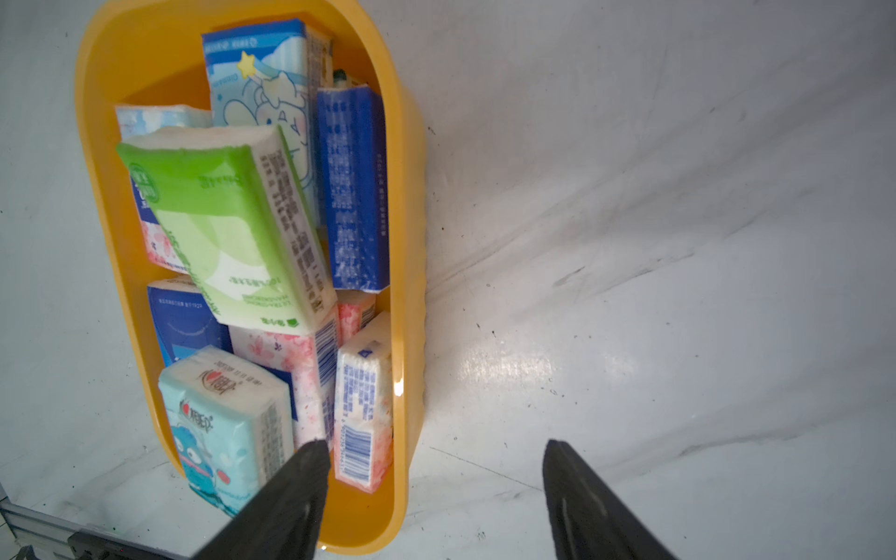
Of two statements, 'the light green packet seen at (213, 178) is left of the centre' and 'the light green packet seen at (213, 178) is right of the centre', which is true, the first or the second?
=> the first
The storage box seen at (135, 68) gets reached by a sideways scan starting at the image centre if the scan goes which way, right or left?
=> left
